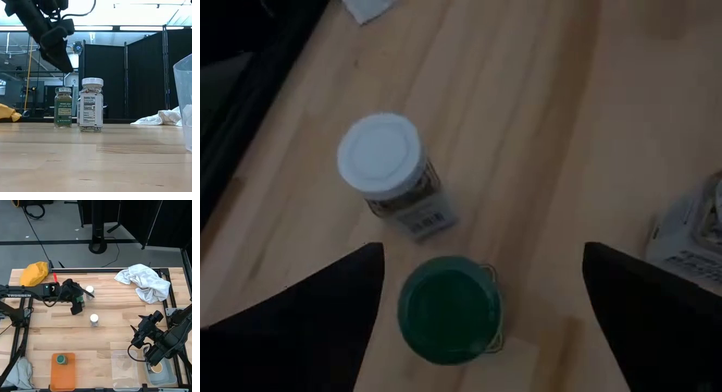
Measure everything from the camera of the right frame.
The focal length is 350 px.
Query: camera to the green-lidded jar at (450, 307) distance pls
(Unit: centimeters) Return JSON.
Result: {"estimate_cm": 15}
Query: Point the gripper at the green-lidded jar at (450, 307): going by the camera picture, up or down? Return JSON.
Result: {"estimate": "down"}
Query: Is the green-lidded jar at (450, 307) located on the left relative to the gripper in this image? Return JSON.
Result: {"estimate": true}
